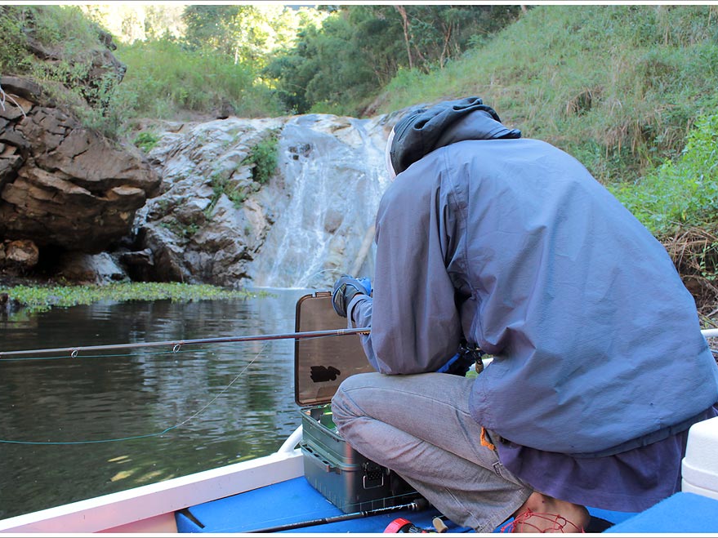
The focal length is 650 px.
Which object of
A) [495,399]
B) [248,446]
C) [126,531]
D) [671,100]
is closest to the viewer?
[495,399]

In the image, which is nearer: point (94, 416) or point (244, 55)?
point (94, 416)

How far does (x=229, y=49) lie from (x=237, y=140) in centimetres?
2049

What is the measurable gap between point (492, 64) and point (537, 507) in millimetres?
20875

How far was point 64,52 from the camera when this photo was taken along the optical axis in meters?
13.0

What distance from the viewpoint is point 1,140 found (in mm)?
11395

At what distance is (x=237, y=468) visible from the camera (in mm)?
2247

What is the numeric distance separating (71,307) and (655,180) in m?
9.96

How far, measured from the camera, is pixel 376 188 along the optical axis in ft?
59.7

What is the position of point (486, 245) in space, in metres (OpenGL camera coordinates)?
(0.29, 0.05, -1.47)

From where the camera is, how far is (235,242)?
16.8 m

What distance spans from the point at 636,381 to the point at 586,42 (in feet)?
61.4

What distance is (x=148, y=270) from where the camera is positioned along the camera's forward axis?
16625mm

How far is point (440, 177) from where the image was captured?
1563mm

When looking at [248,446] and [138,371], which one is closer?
[248,446]

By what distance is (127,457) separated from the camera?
14.1 ft

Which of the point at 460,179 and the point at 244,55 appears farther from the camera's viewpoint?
the point at 244,55

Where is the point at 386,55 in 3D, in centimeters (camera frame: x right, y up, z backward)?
(127, 975, -2952)

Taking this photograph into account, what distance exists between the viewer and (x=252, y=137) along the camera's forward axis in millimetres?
19315

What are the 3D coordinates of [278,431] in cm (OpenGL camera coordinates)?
(-61, -122, -484)

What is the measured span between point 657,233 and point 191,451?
5.79 m

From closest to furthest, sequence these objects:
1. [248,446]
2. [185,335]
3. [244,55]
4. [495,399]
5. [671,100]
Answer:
[495,399], [248,446], [185,335], [671,100], [244,55]

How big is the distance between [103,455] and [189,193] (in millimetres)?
13908
